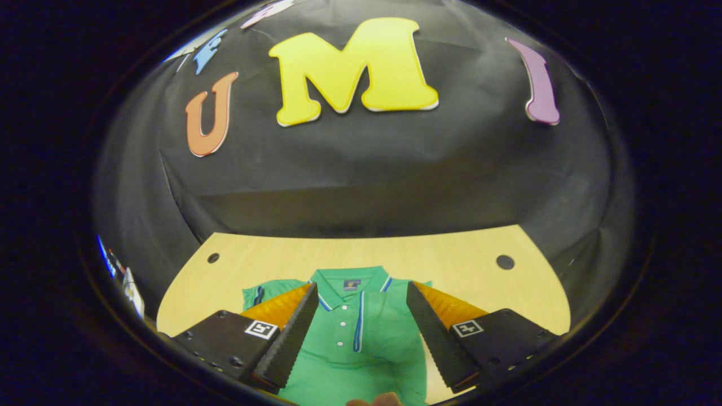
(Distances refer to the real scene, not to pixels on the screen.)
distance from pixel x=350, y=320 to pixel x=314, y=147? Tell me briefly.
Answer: I get 15.4 in.
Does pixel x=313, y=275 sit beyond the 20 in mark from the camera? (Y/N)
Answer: N
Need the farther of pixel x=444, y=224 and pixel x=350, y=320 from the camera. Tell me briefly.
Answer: Pixel x=444, y=224 is deeper.
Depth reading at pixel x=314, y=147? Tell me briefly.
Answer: Estimated at 14.0 in.
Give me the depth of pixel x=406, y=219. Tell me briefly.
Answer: Pixel x=406, y=219 sits about 17.4 in away.
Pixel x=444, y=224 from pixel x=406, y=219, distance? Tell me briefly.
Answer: It's about 4.2 in.
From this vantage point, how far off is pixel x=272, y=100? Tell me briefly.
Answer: Maybe 11.9 in.
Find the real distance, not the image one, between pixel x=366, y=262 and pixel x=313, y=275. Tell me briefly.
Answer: Looks like 5.0 in.
